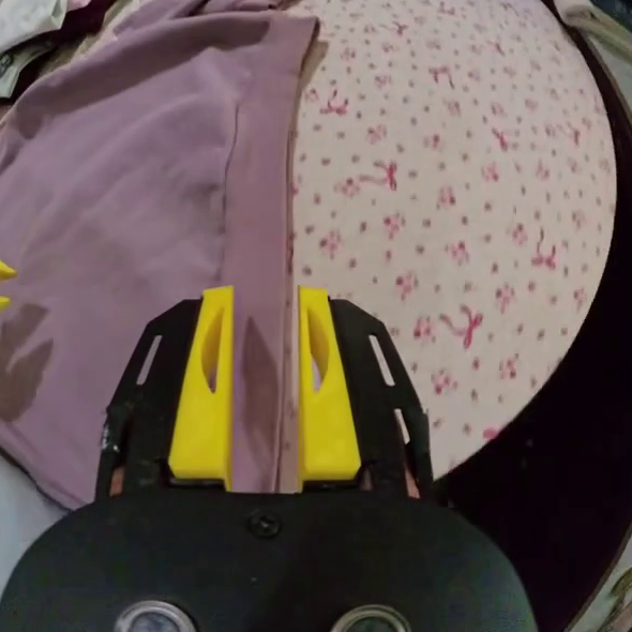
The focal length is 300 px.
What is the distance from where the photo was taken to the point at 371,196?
20.5cm

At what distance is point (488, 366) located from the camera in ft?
0.613

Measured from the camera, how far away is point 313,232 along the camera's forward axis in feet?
0.680

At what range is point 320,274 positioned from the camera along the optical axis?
0.671 feet

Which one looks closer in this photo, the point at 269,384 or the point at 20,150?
the point at 269,384

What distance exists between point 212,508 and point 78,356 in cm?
24.6

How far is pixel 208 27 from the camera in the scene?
200 mm

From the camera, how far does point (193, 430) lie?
65mm

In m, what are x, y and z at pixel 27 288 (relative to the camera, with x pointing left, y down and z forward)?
(0.305, -0.024, 0.221)

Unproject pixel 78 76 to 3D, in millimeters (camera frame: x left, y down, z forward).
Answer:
(273, -289, 209)

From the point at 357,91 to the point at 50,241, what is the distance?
1.099ft

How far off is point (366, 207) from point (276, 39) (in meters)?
0.189

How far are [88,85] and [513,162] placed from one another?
17.87 inches

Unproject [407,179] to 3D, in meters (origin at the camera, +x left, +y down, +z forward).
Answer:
(-0.070, -0.098, 0.204)

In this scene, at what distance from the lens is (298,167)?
0.213m

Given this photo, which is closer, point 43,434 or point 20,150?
point 43,434

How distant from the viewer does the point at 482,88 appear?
0.204m

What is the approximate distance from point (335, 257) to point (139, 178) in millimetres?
188

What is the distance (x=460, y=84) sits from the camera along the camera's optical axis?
0.207 m

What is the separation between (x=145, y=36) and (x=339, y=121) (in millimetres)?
244
